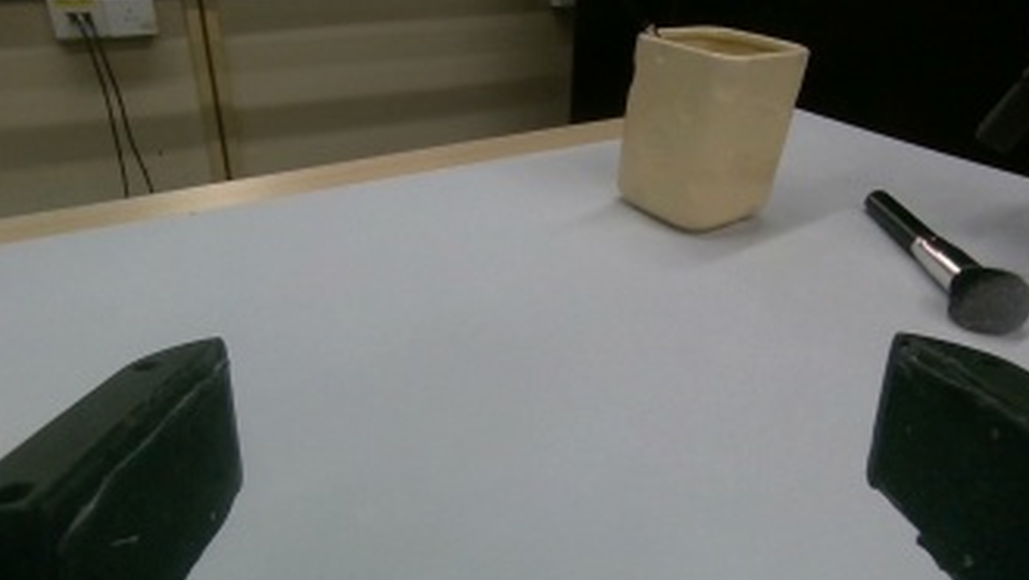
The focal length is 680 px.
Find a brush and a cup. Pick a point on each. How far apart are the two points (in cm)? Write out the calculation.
Brush: at (952, 263), depth ~ 37.5 cm
Cup: at (712, 123), depth ~ 38.6 cm
Gap in the image plane ~ 15.4 cm
Depth gap = 38.6 - 37.5 = 1.1 cm
Total distance = sqrt(gap in the image plane**2 + depth gap**2) = sqrt(15.4**2 + 1.1**2) = 15.4 cm
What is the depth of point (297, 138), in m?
1.59
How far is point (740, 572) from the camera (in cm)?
21.5
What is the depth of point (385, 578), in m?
0.21
